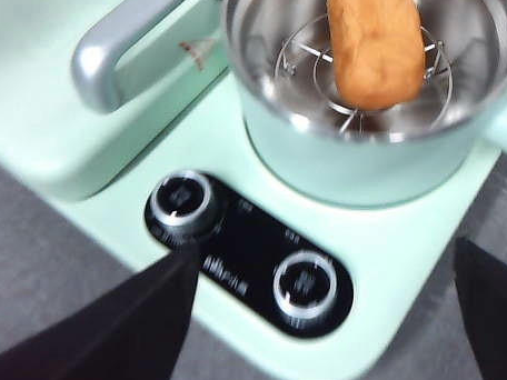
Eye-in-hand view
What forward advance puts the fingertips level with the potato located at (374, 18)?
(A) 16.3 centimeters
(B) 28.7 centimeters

A

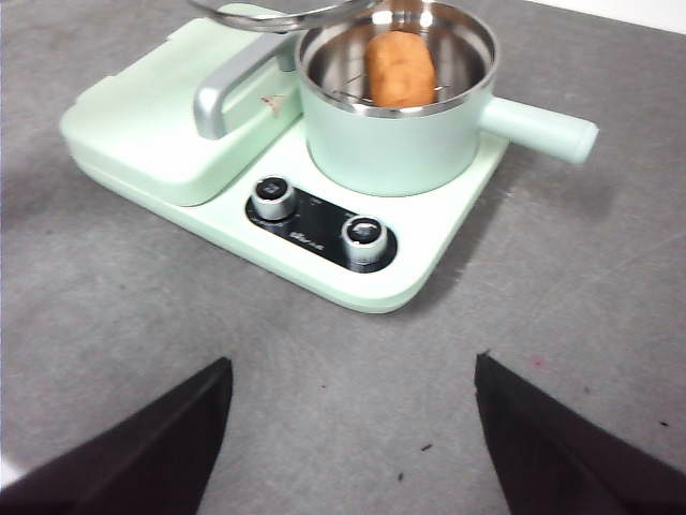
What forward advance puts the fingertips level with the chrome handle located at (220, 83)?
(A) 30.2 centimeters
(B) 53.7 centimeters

A

